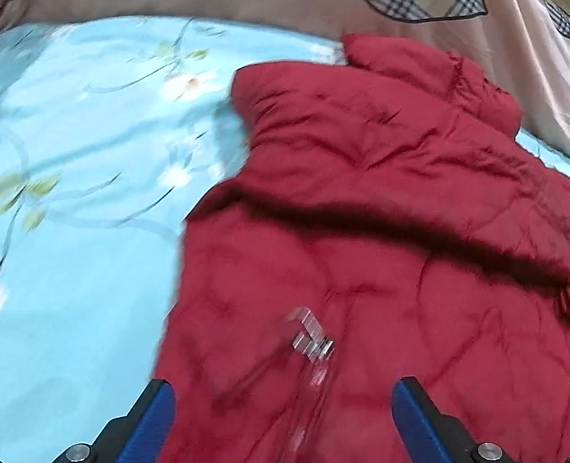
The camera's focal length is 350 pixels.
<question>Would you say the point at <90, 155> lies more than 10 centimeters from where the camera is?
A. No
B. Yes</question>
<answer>B. Yes</answer>
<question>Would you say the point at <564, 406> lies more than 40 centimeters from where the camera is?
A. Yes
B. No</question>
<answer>B. No</answer>
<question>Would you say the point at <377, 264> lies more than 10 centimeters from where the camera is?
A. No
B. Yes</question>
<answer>B. Yes</answer>
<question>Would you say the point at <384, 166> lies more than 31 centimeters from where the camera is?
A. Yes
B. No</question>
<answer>B. No</answer>
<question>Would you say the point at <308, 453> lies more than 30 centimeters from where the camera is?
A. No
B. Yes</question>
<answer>A. No</answer>
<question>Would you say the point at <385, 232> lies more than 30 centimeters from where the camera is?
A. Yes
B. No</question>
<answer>B. No</answer>
